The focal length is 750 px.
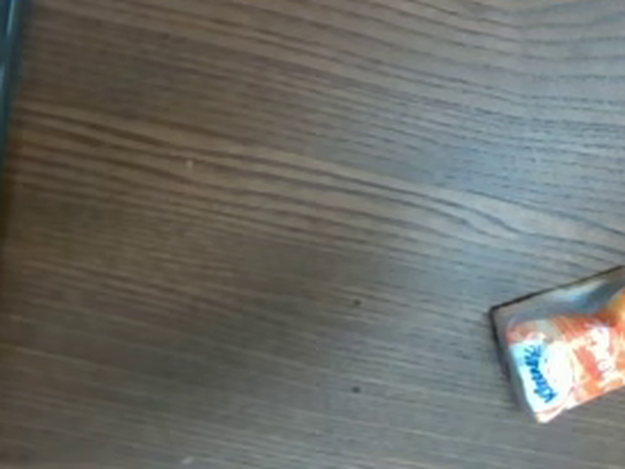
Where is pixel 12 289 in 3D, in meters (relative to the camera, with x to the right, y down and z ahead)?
(-0.132, 0.025, 0.367)

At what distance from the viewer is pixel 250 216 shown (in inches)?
14.10

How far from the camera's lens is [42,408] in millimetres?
371

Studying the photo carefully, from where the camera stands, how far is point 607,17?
0.34 metres

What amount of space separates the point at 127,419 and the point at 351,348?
0.359 feet

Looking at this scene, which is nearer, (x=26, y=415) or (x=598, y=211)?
(x=598, y=211)

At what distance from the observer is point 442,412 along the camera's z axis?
0.36 metres

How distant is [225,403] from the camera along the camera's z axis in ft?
1.20

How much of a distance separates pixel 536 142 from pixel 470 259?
0.07 m

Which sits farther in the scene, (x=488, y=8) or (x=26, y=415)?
(x=26, y=415)

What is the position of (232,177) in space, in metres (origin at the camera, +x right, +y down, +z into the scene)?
(-0.035, -0.026, 0.357)

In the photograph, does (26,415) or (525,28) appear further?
(26,415)

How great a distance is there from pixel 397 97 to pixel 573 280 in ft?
0.41

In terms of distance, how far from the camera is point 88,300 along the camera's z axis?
365 mm

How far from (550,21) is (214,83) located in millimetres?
159

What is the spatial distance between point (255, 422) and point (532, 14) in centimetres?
23.5

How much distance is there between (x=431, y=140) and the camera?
35.0 centimetres

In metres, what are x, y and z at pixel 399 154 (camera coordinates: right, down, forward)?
(0.042, -0.038, 0.352)

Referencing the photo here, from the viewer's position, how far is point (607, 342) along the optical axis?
1.048ft

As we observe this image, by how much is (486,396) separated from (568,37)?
0.590ft

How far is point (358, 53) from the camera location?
35.0 cm
